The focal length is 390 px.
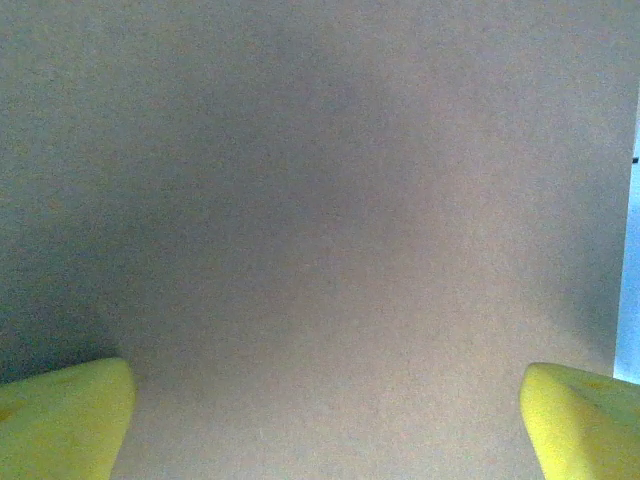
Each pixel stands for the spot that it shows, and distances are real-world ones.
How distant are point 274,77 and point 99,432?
0.107 metres

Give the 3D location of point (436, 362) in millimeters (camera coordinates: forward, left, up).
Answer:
(166, -50, -53)

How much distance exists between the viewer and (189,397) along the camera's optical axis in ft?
0.363

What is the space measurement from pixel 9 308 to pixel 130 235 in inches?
1.20

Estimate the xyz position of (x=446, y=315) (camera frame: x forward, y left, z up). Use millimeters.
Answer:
(169, -55, -33)

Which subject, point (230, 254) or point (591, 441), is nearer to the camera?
point (591, 441)

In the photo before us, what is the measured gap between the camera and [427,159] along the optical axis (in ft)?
0.537

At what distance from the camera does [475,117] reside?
0.179m

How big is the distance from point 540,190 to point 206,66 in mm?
180

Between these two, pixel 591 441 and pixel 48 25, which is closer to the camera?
pixel 591 441

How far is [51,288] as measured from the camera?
0.092 m

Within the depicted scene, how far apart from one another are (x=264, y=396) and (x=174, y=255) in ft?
0.175

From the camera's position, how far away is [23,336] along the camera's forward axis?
3.51 inches

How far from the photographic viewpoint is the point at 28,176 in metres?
0.092

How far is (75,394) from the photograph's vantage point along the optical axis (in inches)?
2.92

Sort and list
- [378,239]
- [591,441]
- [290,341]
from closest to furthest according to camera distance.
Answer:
1. [591,441]
2. [290,341]
3. [378,239]

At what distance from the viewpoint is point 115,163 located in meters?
0.099

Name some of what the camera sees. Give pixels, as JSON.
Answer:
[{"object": "brown board", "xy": [320, 219]}]
